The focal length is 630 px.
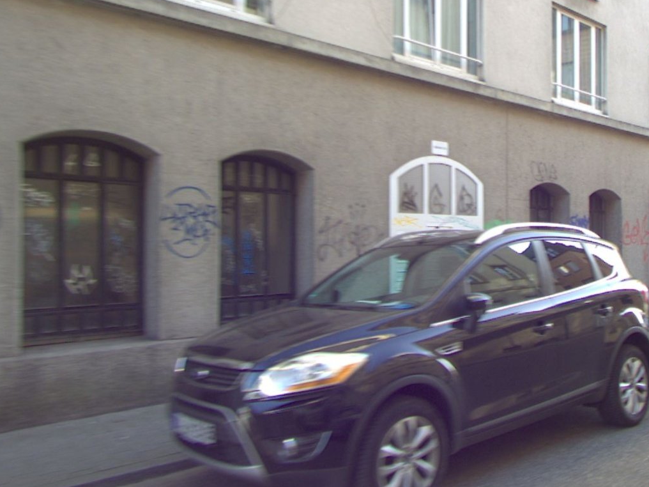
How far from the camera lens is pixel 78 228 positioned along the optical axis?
606cm

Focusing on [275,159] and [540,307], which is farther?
[275,159]

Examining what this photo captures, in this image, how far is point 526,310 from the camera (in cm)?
423

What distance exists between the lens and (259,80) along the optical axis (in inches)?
263

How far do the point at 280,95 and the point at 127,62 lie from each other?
1.57m

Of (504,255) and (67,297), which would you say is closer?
(504,255)

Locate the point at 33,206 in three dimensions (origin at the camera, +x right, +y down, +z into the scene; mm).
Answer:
(-2459, -313, 5852)

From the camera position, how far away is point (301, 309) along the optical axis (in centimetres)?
445

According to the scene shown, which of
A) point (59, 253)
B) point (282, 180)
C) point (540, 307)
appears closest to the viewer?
point (540, 307)

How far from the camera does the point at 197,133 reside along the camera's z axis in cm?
631

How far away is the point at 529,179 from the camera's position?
934cm

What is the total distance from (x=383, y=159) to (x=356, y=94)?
2.64 ft

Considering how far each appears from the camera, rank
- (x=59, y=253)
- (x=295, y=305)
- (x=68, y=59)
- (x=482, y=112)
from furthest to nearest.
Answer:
1. (x=482, y=112)
2. (x=59, y=253)
3. (x=68, y=59)
4. (x=295, y=305)

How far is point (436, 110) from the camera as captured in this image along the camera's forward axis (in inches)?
321

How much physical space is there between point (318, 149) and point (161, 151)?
176 centimetres

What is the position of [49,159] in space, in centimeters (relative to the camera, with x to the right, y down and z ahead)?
(-236, -71, 591)

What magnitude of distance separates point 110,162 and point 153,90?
770 mm

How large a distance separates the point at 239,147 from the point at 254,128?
0.84 feet

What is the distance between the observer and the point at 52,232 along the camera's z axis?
235 inches

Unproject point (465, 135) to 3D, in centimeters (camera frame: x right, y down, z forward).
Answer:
(195, -144, 850)

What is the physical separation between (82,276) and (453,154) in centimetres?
471

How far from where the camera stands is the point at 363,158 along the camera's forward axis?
7457mm
